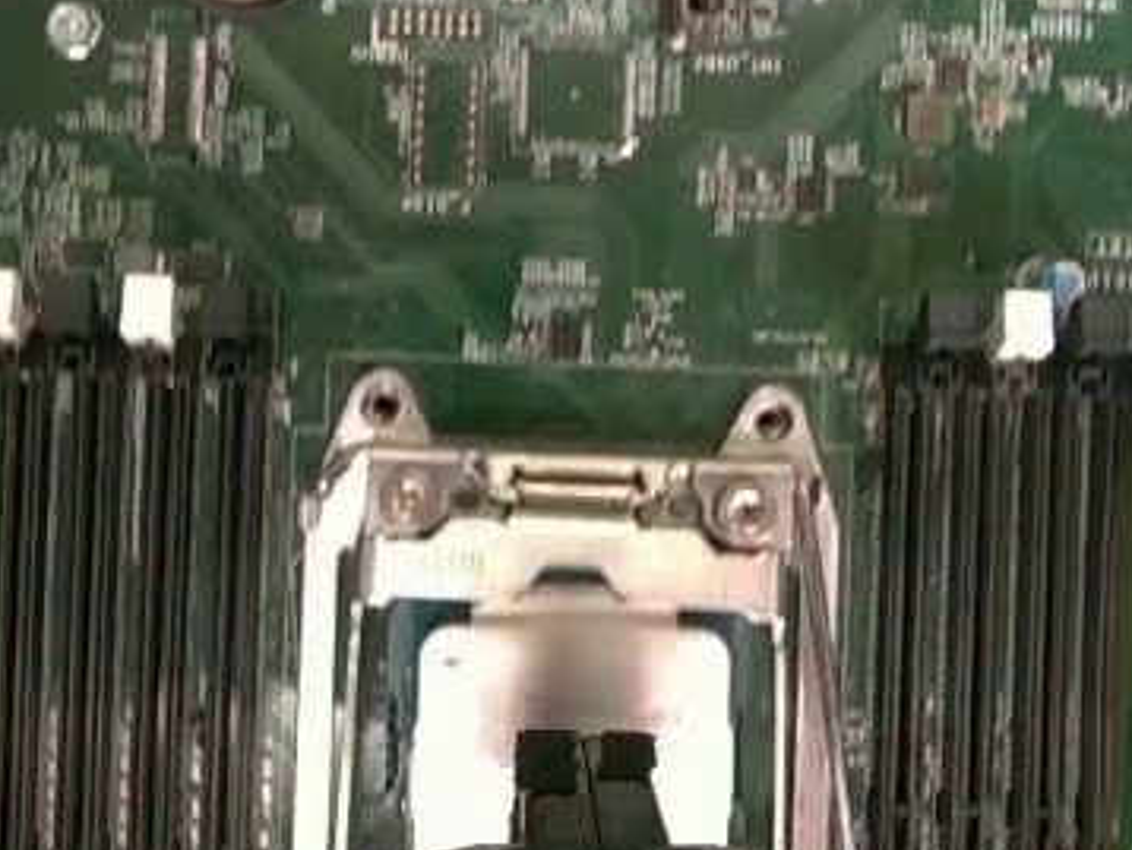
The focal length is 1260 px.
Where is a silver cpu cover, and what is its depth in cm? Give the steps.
Position in the image: (599, 589)
Edges: (306, 623), (834, 644)
Size in pixels = √((834 - 306)² + (644 - 623)²) = 528 px
Real size ≈ 7.4 cm
Depth = focal length · real size / size in pixels = 1260 · 7.4 / 528 = 17.7 cm
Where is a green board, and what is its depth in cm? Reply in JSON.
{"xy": [599, 222], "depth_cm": 18.0}
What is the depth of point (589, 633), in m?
0.171
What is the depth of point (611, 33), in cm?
18.1
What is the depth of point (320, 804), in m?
0.175
